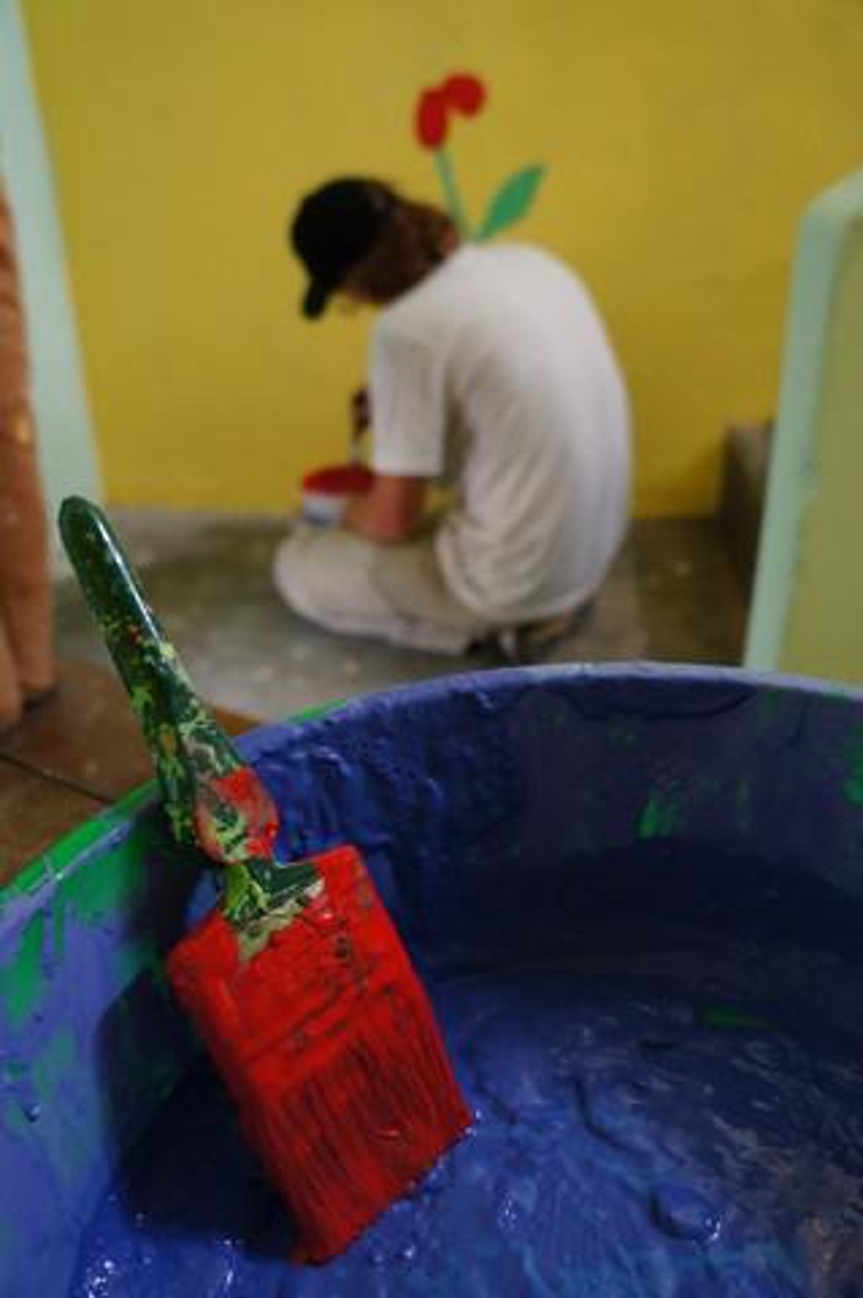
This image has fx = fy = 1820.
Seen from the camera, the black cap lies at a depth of 2.9 m.
